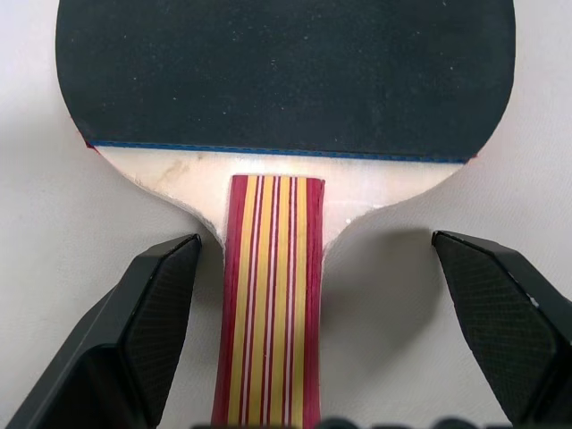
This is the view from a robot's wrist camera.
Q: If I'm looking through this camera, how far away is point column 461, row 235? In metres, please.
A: 0.096 m
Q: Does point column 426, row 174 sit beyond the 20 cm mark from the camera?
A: no
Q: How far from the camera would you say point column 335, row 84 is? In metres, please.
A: 0.098 m
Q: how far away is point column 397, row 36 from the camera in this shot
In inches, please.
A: 3.9 in
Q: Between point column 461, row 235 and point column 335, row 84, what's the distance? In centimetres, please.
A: 5.4 cm
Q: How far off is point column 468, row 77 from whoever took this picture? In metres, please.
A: 0.098 m
